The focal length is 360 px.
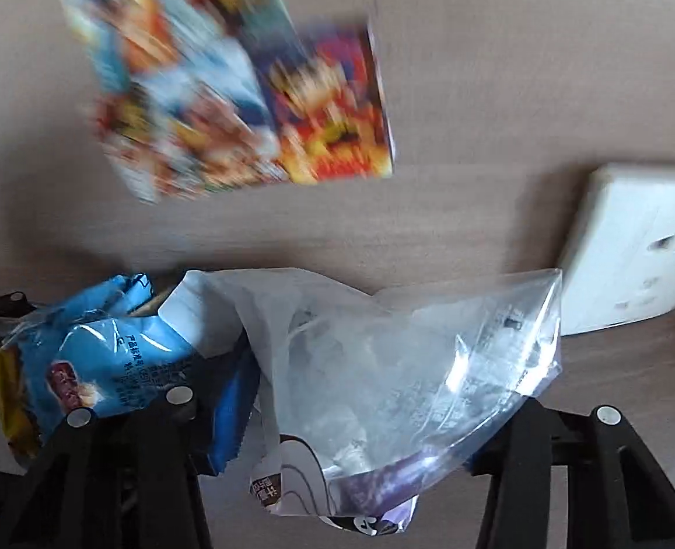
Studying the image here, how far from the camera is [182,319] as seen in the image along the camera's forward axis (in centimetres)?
10.7

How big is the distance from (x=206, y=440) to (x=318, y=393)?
32mm

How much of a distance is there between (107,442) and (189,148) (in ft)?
0.295

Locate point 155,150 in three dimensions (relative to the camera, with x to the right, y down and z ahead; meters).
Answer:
(-0.063, -0.041, 0.106)

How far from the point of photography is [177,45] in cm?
7.6

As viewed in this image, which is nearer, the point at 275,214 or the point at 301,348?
the point at 301,348

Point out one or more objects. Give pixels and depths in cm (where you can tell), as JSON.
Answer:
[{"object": "clear plastic bag", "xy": [404, 370]}, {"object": "colourful sticker sheet", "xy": [228, 55], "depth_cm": 7.8}, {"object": "white wall socket", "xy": [654, 247]}, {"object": "blue wrapper", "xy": [112, 364], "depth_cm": 9.7}]

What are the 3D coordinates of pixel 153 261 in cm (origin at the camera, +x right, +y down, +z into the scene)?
(-9.0, -0.5, 15.9)

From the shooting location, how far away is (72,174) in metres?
0.117

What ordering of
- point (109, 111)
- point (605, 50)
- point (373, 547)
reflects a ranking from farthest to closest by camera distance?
point (373, 547)
point (109, 111)
point (605, 50)

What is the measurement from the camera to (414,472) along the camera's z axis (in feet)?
0.242

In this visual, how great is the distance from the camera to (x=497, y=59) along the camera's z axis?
0.233ft

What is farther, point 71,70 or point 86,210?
point 86,210

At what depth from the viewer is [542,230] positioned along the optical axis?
0.116 metres

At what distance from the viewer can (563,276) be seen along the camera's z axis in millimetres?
121

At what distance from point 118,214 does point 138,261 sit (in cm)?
3.3

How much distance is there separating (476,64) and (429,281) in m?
0.092

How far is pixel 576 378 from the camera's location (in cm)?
13.0
